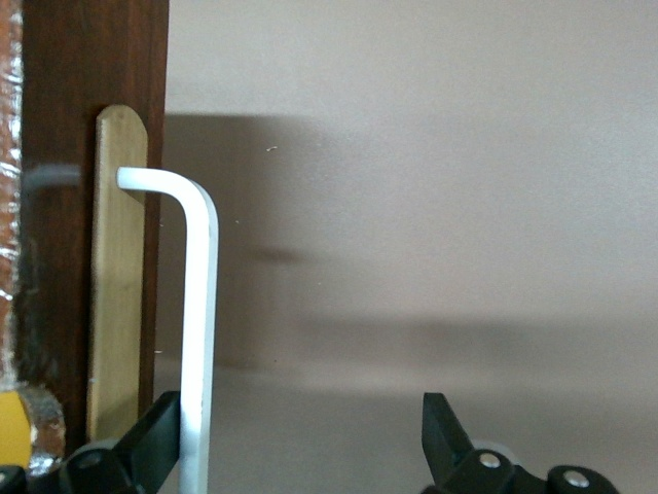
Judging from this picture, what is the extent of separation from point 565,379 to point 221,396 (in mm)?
238

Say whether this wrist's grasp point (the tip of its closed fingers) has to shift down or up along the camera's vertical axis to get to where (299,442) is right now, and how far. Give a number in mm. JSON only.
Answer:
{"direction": "down", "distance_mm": 73}

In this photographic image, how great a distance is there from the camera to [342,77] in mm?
267

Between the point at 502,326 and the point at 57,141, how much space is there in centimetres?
26.0

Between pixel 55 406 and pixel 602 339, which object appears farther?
pixel 602 339

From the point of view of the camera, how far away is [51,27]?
0.374 ft

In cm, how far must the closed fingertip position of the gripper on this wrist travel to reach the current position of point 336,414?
12.7

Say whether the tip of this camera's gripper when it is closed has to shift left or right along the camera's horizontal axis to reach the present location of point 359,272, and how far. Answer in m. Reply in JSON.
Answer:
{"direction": "right", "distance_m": 0.029}

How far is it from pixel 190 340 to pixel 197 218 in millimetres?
40

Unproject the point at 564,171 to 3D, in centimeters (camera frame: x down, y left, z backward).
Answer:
(-5.2, -15.2, -25.8)

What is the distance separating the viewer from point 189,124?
0.277 meters

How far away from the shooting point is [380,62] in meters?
0.265

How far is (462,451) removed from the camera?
0.111m

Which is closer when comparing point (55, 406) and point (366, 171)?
point (55, 406)

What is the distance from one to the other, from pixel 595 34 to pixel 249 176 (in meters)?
0.243

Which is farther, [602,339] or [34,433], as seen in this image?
[602,339]

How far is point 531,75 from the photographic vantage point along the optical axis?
0.844ft

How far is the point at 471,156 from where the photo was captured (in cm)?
26.3

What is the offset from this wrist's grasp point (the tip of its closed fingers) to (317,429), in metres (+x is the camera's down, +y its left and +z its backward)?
(0.064, 0.000, -0.116)

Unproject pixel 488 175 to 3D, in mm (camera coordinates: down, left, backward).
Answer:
(-50, -103, -262)

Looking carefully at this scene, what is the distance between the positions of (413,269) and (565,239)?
10.1cm

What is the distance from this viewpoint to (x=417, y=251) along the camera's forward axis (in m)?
0.269

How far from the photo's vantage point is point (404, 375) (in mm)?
274

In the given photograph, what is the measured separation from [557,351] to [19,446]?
0.291 m

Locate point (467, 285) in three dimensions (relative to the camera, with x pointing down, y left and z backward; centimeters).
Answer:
(2.3, -9.1, -26.7)
